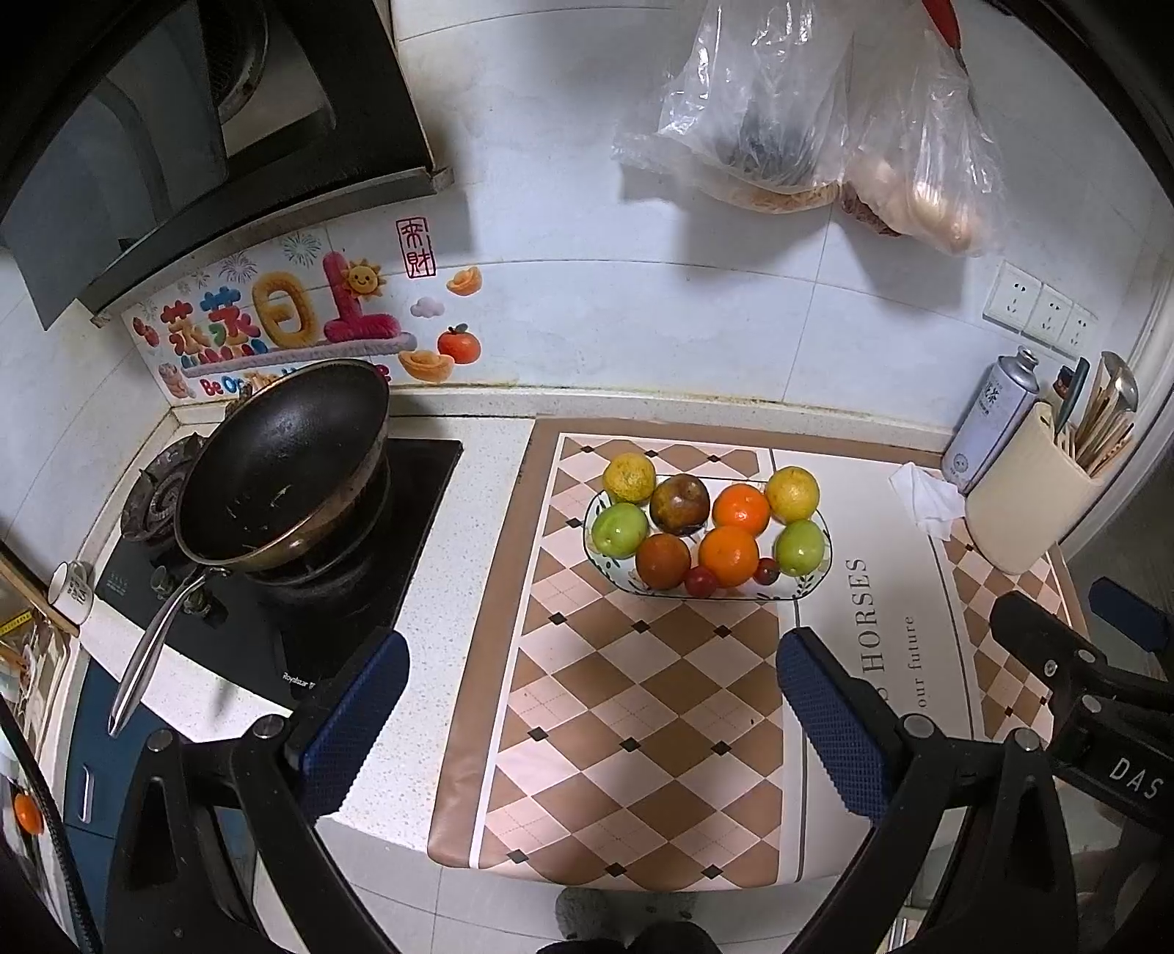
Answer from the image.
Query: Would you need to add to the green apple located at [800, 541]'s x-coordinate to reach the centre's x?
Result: no
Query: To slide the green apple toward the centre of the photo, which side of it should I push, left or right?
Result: right
